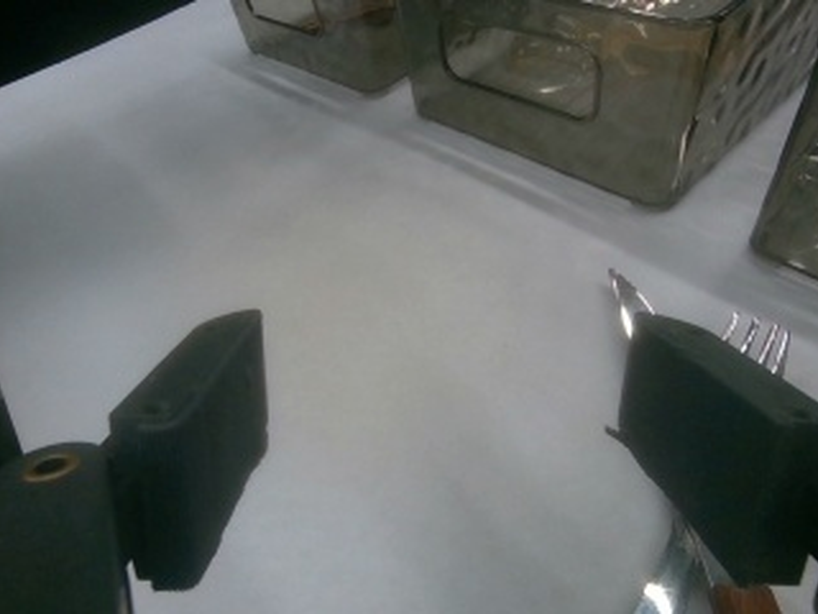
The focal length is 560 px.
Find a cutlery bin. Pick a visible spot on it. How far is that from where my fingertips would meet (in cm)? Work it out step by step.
Where the fingertips would meet: at (436, 339), depth ~ 11.2 cm
Cutlery bin: at (617, 88), depth ~ 20.1 cm
Forward = object depth - fingertip depth = 20.1 - 11.2 = 8.9 cm
Right of the fingertips ~ 7.3 cm
Down from the fingertips ~ -8.6 cm
Total distance = sqrt(forward**2 + right**2 + down**2) = sqrt(8.9**2 + 7.3**2 + (-8.6)**2) = 14.4 cm
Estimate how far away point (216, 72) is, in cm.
39.4
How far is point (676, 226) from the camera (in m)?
0.22
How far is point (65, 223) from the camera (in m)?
0.30
